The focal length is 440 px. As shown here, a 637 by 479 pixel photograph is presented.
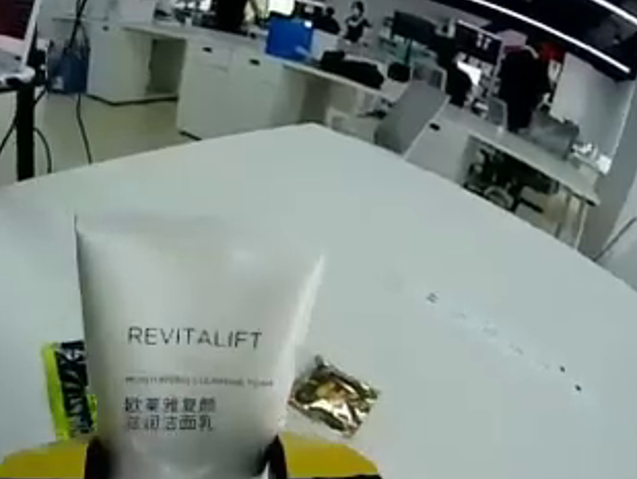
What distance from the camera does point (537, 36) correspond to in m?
5.087

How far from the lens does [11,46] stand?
451mm

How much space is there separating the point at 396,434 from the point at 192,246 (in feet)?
0.930

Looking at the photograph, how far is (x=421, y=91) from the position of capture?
212.7cm

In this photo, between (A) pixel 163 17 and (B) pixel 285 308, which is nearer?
(B) pixel 285 308

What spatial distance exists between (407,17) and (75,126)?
4277 millimetres

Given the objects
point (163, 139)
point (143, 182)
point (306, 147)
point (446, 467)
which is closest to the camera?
point (446, 467)

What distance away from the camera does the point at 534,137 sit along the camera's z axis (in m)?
3.360

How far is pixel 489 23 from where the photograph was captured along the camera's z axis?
5.294m

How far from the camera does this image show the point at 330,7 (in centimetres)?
545.9

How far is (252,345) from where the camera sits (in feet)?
0.342

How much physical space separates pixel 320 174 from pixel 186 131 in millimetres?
2511

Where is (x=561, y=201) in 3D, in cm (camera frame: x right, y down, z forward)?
(201.7, -30.1, 314.7)

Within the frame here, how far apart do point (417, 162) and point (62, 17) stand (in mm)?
3414

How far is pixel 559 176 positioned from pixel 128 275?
2.527m

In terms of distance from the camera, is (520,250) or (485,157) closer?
(520,250)

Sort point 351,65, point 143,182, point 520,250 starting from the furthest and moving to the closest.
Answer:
1. point 351,65
2. point 520,250
3. point 143,182

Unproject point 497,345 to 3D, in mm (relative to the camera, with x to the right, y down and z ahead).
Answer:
(218, 118, 475)

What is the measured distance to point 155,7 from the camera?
3.200 metres

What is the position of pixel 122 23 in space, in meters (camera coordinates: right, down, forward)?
(-1.472, -1.785, 2.969)

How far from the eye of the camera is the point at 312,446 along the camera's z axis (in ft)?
0.336

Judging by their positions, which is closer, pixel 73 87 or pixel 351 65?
pixel 351 65

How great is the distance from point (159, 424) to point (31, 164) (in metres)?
0.795
